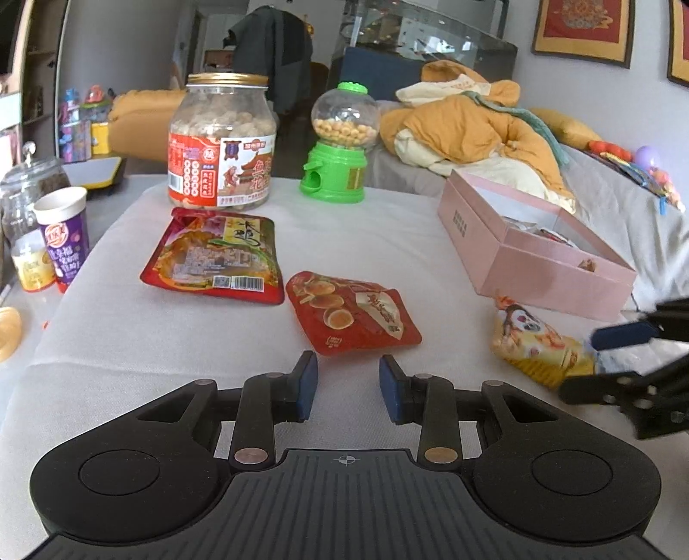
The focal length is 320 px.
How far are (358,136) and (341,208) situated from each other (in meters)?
0.090

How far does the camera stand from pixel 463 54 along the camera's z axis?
1.482 meters

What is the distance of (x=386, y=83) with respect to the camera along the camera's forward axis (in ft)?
4.452

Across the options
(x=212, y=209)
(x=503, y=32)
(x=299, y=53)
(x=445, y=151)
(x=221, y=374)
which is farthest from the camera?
(x=503, y=32)

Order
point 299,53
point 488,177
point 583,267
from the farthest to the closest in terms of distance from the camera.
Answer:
1. point 299,53
2. point 488,177
3. point 583,267

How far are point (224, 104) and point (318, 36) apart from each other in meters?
4.718

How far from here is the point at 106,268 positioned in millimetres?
197

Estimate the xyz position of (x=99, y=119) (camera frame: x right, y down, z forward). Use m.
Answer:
(-2.280, -1.518, 2.021)

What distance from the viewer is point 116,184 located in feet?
2.037

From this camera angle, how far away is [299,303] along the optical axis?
0.643 ft

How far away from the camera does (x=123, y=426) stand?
6.0 cm

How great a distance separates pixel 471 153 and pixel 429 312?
87.7 centimetres

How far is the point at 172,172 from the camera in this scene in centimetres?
28.3

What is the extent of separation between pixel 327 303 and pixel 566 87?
1735mm

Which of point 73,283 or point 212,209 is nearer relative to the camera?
point 73,283

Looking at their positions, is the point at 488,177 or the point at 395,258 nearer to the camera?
the point at 395,258

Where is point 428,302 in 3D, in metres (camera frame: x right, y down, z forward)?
(0.063, 0.014, 0.242)

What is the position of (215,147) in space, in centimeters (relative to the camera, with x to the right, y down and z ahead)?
(-12.2, -12.8, 26.3)

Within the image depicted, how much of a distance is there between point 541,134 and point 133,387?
1.352 meters

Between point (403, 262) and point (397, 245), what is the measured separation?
0.031 meters

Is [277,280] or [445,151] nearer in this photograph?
[277,280]

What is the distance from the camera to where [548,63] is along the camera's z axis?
3.813 feet

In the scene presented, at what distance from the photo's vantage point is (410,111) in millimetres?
1054
